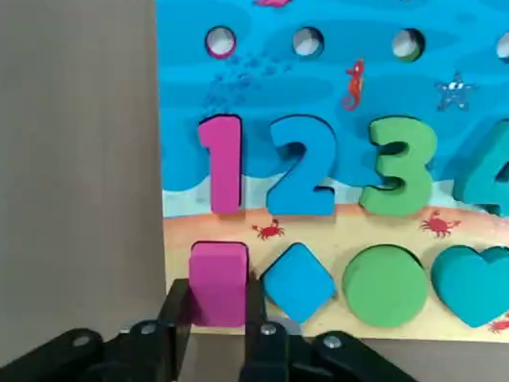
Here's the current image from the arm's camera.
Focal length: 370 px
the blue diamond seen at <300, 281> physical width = 26 mm.
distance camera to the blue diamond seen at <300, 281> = 155 mm.
